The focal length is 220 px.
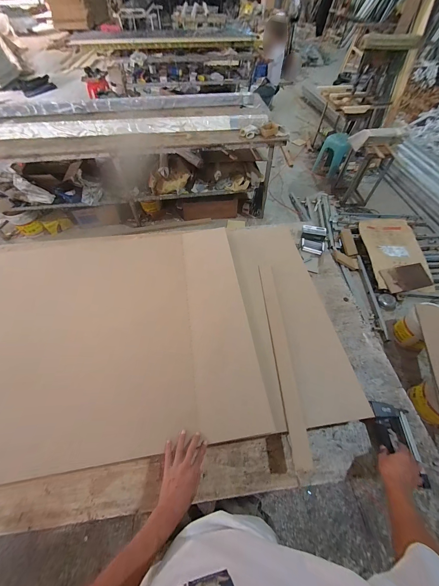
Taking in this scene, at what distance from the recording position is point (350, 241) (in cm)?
233.2

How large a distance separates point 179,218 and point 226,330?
2.159 meters

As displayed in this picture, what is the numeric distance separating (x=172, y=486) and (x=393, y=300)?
231.1 centimetres

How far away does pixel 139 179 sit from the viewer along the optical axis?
2136mm

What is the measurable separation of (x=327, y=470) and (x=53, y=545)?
1.527m

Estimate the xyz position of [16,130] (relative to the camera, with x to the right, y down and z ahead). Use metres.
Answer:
(-1.765, -1.408, 1.923)

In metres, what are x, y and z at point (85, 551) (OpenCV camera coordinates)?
(-0.689, 1.324, 1.135)

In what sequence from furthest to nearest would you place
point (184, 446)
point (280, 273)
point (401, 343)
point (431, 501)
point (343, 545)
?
point (401, 343) → point (431, 501) → point (343, 545) → point (280, 273) → point (184, 446)

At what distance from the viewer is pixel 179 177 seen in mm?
2192

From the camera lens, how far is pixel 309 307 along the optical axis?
32.97 inches

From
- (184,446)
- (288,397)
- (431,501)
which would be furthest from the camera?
(431,501)

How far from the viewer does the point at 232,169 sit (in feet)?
7.940

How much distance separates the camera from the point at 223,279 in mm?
884

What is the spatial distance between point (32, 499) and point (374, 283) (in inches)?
102.81

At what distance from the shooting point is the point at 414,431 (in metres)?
0.712

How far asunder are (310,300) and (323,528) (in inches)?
51.01

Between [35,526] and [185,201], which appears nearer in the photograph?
[35,526]

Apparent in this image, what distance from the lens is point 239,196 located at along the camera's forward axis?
7.846 ft

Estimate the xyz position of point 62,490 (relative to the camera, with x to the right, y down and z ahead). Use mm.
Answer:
(-457, 575, 644)

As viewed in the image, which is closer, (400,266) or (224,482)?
(224,482)

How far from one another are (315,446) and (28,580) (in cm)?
163.5

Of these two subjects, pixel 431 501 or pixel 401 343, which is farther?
pixel 401 343

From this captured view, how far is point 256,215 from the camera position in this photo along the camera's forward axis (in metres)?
2.573
